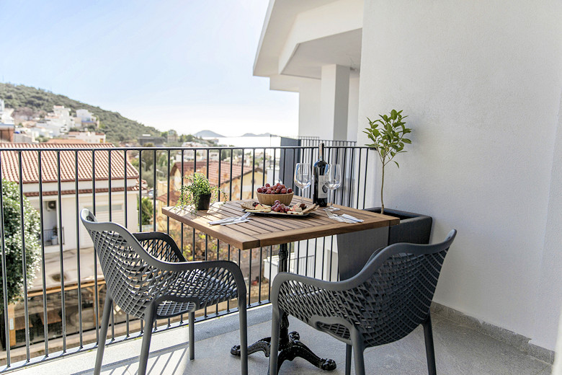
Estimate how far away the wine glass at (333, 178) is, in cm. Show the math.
Endpoints: (332, 163), (332, 191)
Real span ≈ 14.9 cm
Span in the image = 191 − 163 = 28 px
Focal length ≈ 410 px
Depth = focal length × real span ÷ span in the image = 410 × 14.9 ÷ 28 = 218.2 cm
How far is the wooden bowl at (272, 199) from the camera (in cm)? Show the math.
Endpoints: (257, 199), (292, 198)
Real span ≈ 18.7 cm
Span in the image = √((292 − 257)² + (199 − 198)²) = 35 px
Depth = focal length × real span ÷ span in the image = 410 × 18.7 ÷ 35 = 219.1 cm
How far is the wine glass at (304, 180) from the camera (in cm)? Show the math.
Endpoints: (301, 162), (301, 198)
Real span ≈ 19.3 cm
Span in the image = 198 − 162 = 36 px
Depth = focal length × real span ÷ span in the image = 410 × 19.3 ÷ 36 = 219.8 cm
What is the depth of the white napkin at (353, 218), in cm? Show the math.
Endpoints: (341, 214), (363, 222)
Real span ≈ 11.5 cm
Span in the image = √((363 − 341)² + (222 − 214)²) = 23 px
Depth = focal length × real span ÷ span in the image = 410 × 11.5 ÷ 23 = 205.0 cm
